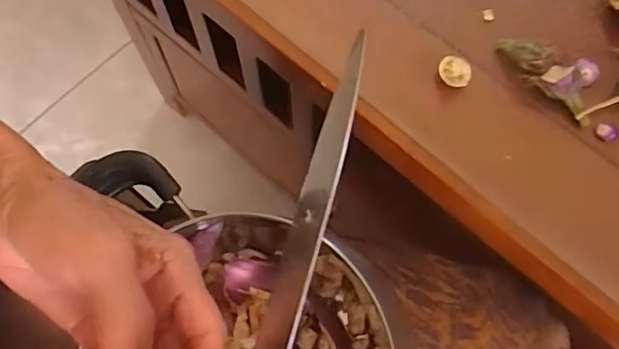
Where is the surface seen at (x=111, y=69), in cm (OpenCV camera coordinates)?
(-33.9, -18.0, 92.1)

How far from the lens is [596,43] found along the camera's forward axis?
36.1 cm

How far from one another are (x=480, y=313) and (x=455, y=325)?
1.8 cm

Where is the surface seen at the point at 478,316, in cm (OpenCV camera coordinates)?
(10.6, 8.9, 33.7)

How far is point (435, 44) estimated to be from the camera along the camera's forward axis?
357 millimetres

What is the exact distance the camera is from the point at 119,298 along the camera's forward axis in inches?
8.02

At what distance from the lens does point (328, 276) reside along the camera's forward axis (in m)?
0.354

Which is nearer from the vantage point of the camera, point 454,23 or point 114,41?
point 454,23

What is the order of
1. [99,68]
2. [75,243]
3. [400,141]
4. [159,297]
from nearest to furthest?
[75,243]
[159,297]
[400,141]
[99,68]

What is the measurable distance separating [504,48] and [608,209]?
4.67 inches

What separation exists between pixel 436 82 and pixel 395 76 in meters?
0.027

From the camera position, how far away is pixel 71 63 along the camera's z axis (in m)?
0.925

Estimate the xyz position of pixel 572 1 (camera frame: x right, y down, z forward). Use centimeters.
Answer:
(18.3, -12.1, 37.5)

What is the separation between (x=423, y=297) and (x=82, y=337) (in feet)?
0.662

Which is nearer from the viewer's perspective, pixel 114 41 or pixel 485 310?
pixel 485 310

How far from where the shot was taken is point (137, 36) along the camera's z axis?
696 mm

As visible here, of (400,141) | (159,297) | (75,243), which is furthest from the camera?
(400,141)

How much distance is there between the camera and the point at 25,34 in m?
0.955

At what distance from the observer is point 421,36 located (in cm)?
35.9

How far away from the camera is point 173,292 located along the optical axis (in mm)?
237

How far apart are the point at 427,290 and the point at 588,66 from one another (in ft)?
0.579

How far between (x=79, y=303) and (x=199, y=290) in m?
0.056

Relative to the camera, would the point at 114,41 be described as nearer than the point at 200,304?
No
